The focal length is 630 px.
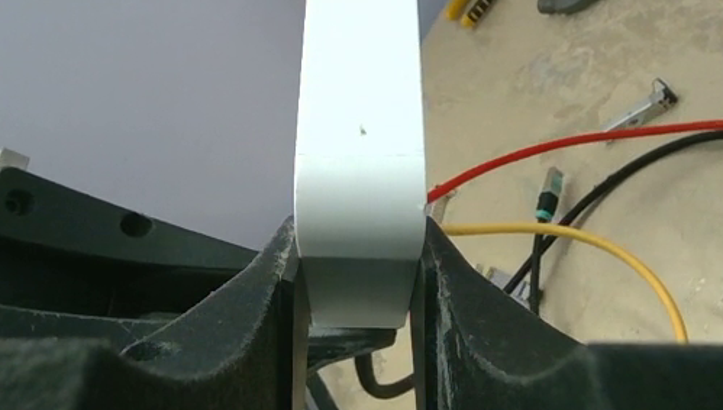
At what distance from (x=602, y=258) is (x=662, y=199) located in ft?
0.185

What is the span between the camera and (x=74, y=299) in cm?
19.1

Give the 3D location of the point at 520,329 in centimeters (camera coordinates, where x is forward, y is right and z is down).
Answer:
(8.2, 2.1, 1.6)

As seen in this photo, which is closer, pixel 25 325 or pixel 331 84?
pixel 331 84

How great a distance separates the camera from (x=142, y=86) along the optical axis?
26.33 inches

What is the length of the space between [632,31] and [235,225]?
48.8 cm

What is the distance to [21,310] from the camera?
0.550ft

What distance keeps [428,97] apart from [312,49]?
576 mm

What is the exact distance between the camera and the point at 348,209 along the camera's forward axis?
0.346ft

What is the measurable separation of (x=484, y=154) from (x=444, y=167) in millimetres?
51

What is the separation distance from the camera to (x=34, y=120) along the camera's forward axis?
0.641 metres

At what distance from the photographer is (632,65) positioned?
47.4cm

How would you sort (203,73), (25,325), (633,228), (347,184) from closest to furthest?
(347,184) < (25,325) < (633,228) < (203,73)

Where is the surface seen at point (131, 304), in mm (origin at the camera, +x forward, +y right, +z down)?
(201, -72, 31)

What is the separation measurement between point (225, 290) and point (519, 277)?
401 mm

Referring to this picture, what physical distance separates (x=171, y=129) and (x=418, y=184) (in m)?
0.635

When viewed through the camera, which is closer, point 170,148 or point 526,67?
point 526,67

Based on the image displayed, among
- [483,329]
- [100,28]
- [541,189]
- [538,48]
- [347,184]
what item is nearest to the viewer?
[483,329]

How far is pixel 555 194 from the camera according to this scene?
474 millimetres

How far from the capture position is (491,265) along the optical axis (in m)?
0.510

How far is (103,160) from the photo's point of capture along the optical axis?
0.681 m

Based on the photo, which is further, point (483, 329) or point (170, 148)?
point (170, 148)

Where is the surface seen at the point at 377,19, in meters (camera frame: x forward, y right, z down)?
(0.120, 0.003, -0.036)
